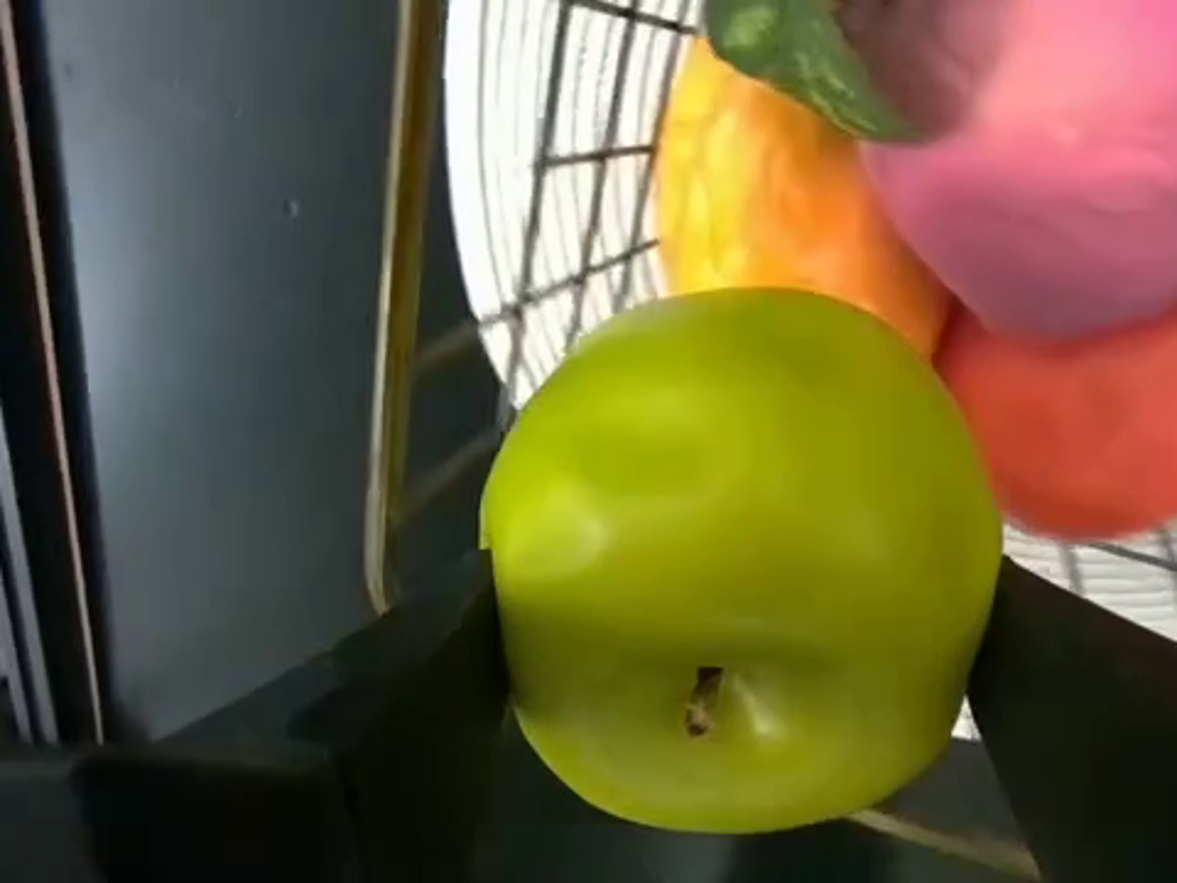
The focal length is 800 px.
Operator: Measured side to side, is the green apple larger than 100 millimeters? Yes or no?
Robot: no
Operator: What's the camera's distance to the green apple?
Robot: roughly 82 millimeters
